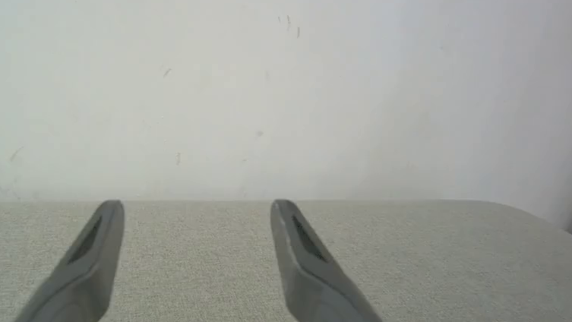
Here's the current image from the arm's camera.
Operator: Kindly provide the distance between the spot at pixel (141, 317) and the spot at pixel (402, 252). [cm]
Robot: 27.5 cm
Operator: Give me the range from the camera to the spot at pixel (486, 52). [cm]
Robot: 70.5 cm
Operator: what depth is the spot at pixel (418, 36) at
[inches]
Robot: 25.1 in
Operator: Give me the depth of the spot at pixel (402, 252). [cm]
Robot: 40.6 cm
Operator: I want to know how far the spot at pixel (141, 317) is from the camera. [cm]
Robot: 23.4 cm
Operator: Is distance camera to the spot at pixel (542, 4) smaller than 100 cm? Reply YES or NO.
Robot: YES
